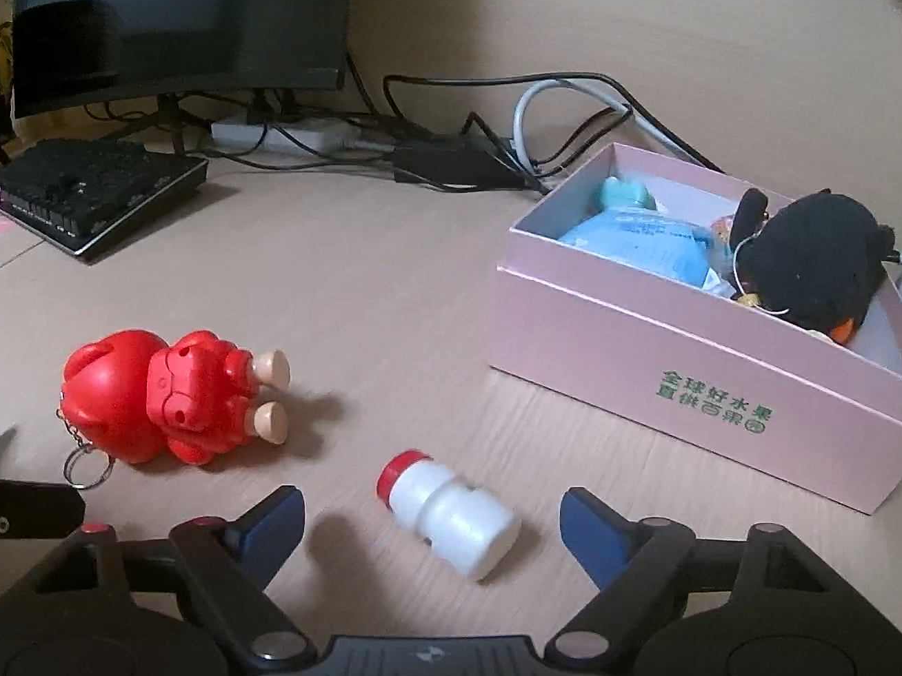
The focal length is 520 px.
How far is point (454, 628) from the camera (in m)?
0.14
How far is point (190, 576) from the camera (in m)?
0.07
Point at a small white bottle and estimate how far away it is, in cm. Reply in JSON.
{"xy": [452, 521], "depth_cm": 14.1}
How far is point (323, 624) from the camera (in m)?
0.14
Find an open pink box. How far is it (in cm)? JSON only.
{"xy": [700, 376], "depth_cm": 17.3}
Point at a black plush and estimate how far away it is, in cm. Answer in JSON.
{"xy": [810, 266], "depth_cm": 20.3}
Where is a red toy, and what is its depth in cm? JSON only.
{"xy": [162, 397], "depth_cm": 15.2}
